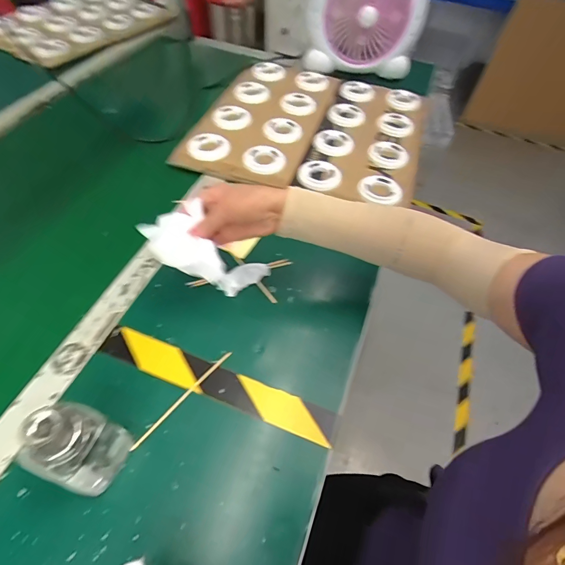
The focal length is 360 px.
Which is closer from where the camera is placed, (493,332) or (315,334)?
(493,332)

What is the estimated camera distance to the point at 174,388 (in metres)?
0.413

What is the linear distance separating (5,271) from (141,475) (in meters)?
0.766

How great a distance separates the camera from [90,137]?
80.1cm

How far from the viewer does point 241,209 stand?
393mm

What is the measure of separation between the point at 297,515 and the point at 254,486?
50 millimetres

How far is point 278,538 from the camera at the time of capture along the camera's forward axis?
0.337m

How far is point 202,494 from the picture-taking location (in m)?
0.356

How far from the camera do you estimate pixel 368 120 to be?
31.34 inches

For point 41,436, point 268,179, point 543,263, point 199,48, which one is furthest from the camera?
point 199,48

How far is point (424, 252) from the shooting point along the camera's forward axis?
40.7 centimetres

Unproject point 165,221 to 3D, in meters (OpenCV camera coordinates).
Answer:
(-0.129, -0.068, 0.392)

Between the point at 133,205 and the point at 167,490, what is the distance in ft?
2.378

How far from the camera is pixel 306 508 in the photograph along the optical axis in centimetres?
35.2

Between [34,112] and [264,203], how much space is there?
0.676 metres

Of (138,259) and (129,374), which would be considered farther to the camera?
(138,259)

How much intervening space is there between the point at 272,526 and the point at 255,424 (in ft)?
0.313

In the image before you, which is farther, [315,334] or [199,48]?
[199,48]

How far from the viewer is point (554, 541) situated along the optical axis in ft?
0.587

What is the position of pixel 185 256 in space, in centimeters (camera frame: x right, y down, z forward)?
(-11.0, -3.0, 40.4)

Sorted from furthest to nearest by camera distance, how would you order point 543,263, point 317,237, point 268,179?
point 268,179 > point 317,237 > point 543,263

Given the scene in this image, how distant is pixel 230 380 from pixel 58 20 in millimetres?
1248

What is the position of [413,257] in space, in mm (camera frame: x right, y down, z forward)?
(152, -29, 413)
